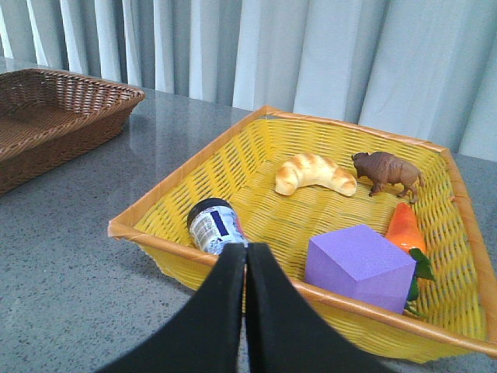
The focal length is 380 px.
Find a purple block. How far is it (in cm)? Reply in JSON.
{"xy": [354, 263], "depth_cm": 26.9}
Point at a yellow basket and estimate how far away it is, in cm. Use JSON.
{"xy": [235, 167], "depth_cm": 43.2}
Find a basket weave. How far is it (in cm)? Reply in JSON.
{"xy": [57, 114], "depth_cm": 61.7}
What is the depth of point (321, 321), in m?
0.074
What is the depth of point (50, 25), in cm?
81.5
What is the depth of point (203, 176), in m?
0.373
